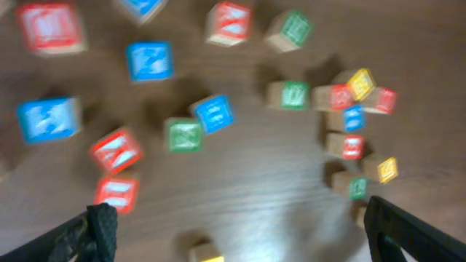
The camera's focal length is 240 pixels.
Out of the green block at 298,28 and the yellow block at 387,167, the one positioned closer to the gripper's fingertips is the green block.
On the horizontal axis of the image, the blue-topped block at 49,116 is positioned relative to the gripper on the left.
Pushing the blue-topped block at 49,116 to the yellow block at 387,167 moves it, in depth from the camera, farther
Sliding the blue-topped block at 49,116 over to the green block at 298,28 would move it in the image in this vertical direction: up.
